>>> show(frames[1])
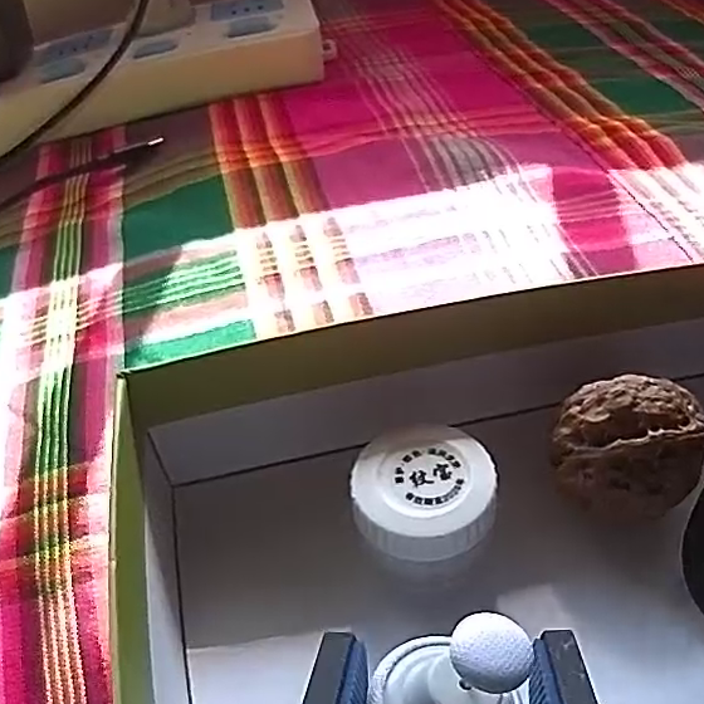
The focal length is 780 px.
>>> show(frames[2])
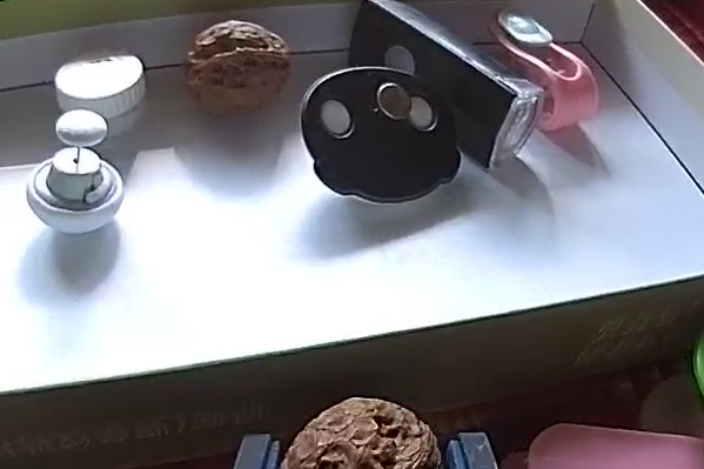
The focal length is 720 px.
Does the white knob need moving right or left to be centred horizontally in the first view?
left
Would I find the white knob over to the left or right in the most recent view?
left
